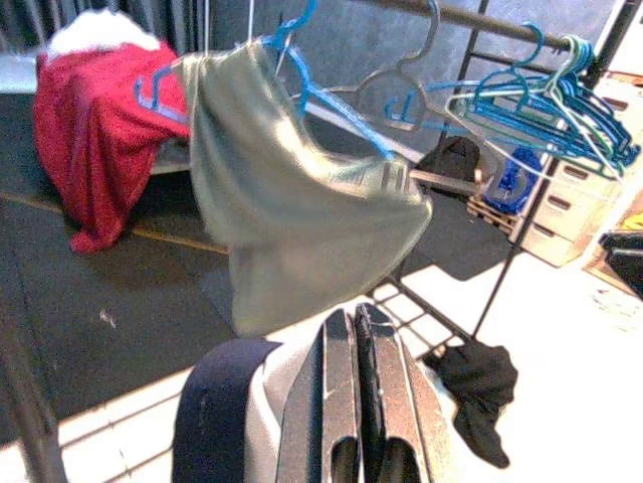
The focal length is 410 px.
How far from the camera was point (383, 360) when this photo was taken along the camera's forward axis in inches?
3.23

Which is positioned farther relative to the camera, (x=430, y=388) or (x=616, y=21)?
(x=616, y=21)

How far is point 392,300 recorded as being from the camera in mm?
1424

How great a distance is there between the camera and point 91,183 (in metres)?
1.325

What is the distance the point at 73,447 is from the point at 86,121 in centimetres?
95.3

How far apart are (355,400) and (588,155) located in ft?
2.508

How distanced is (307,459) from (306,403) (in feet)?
0.037

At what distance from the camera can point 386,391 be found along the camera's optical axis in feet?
0.246

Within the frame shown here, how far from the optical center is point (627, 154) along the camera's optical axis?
2.267 feet

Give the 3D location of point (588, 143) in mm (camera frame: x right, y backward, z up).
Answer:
(435, -666, 161)

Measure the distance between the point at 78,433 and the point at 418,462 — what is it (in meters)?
1.060

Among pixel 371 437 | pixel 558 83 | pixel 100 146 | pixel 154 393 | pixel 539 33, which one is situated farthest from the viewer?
pixel 100 146

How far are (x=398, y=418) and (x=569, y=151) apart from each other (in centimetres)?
78.0

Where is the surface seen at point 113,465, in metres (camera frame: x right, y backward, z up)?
(-0.445, -0.842, -0.470)

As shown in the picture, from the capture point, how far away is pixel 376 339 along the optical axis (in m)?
0.088

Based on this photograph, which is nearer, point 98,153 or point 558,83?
point 558,83

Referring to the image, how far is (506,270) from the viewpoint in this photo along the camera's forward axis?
3.416 ft

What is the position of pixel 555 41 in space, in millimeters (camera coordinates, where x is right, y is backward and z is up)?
(336, -590, 291)

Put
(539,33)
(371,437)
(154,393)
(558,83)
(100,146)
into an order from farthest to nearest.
(100,146) → (154,393) → (558,83) → (539,33) → (371,437)

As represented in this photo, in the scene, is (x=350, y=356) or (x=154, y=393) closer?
(x=350, y=356)

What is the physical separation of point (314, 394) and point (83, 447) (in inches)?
40.17

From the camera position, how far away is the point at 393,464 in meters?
0.067

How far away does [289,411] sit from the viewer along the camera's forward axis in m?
0.077
